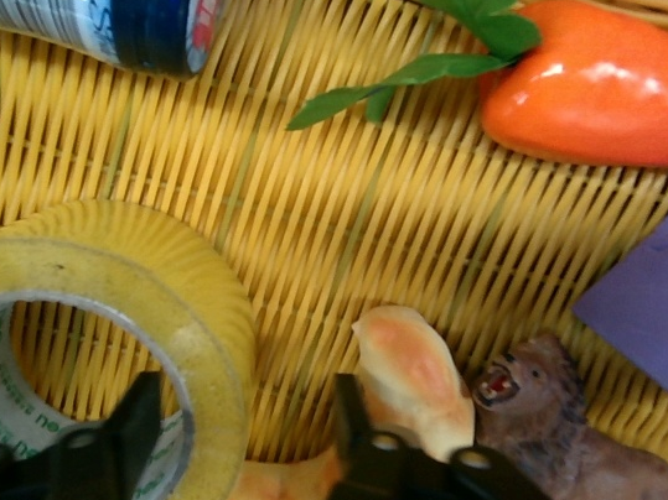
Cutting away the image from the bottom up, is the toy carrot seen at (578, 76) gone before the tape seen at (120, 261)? no
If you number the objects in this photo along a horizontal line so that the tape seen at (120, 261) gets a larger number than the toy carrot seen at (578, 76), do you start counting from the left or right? right
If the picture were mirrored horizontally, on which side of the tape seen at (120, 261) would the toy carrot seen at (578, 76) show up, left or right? left
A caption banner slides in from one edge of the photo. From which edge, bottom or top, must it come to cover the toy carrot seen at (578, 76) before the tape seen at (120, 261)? top
